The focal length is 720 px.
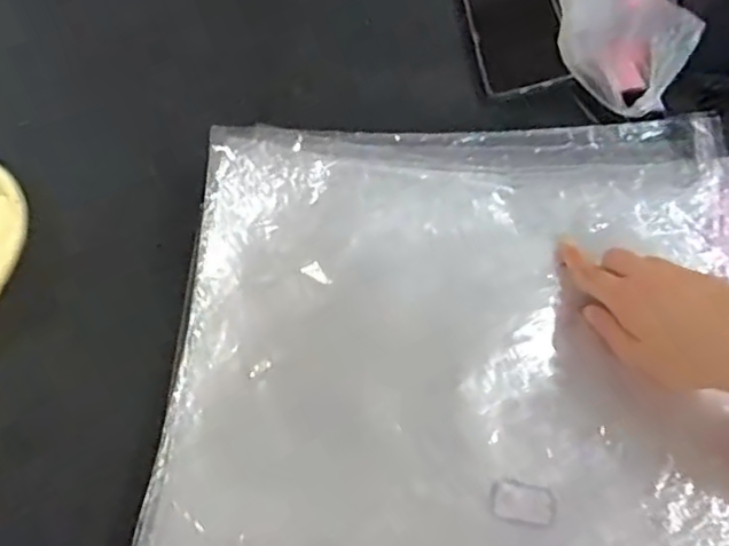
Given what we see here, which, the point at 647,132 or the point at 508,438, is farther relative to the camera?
the point at 647,132

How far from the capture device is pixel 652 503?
424mm

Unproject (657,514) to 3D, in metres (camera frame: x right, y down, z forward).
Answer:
(0.170, 0.139, 0.421)

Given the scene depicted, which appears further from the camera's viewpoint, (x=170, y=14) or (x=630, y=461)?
(x=170, y=14)

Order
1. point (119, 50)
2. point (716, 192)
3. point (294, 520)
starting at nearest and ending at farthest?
1. point (294, 520)
2. point (716, 192)
3. point (119, 50)

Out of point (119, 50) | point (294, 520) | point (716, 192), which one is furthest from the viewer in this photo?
point (119, 50)

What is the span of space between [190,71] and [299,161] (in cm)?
23.7

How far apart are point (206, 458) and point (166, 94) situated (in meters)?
0.40

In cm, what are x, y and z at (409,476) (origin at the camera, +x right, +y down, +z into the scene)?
(2.8, 12.4, 44.2)

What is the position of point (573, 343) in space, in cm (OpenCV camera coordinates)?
(14.2, 4.8, 48.8)

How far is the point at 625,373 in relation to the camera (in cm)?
46.9

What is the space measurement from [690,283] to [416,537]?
23.0cm

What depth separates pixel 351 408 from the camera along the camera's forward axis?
18.08 inches

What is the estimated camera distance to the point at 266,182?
0.51 m

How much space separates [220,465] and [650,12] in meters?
0.45

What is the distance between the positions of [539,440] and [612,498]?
0.173 feet

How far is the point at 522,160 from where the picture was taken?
54.9 cm

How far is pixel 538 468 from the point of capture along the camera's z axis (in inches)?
17.35

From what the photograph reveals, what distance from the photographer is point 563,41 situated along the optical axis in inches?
22.47

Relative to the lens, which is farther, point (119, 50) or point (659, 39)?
point (119, 50)

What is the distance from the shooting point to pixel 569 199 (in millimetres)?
530

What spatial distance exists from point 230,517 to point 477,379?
17.6 cm

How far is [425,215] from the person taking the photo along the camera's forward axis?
52.8cm
